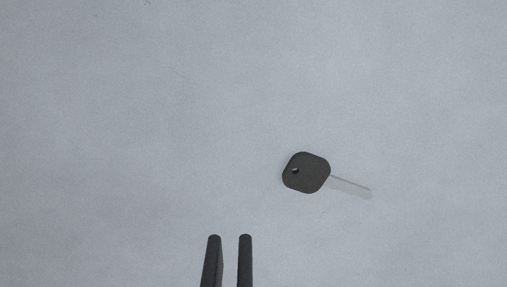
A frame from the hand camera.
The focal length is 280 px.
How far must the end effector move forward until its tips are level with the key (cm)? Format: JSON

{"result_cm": 3.9}

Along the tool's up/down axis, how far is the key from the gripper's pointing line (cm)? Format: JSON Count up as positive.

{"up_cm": 1.2}

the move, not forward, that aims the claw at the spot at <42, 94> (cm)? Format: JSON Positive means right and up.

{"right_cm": -8.8, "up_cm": 5.8}

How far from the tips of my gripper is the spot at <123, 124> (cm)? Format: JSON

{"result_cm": 7.9}

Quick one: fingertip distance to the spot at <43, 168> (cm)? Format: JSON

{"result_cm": 11.1}

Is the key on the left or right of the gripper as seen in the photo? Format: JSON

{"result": "right"}

